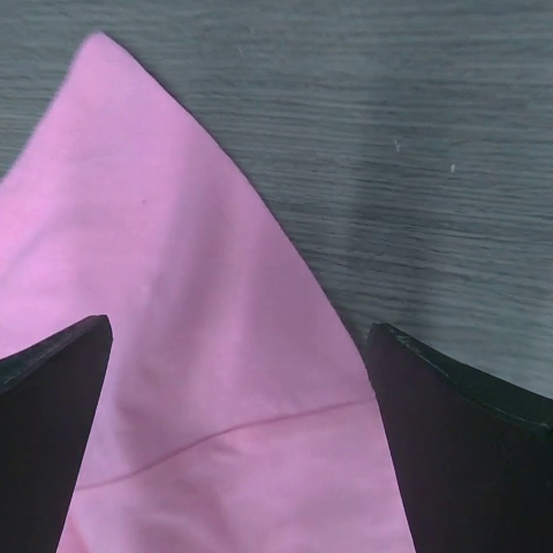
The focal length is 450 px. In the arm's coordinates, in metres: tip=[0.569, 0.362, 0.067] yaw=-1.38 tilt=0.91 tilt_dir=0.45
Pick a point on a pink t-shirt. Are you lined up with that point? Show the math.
Pink t-shirt: at (163, 288)
Going straight down, the gripper lands at: (266, 320)
Error right in the picture ~ -0.046 m
Error up in the picture ~ 0.012 m
Picture right, in the arm's axes = (cos(yaw), sin(yaw)) = (cos(-1.38), sin(-1.38)) = (0.190, -0.982)
Picture up, in the arm's axes = (-sin(yaw), cos(yaw)) = (0.982, 0.190)
Move = error right * picture right + error up * picture up = -0.046 * (0.190, -0.982) + 0.012 * (0.982, 0.190) = (0.003, 0.047) m
Goal = tip + move = (0.569, 0.362) + (0.003, 0.047) = (0.572, 0.409) m
Distance to move = sqrt(0.003**2 + 0.047**2) = 0.047 m
Lined up (within 0.02 m)? 0.047 >= 0.02, so no
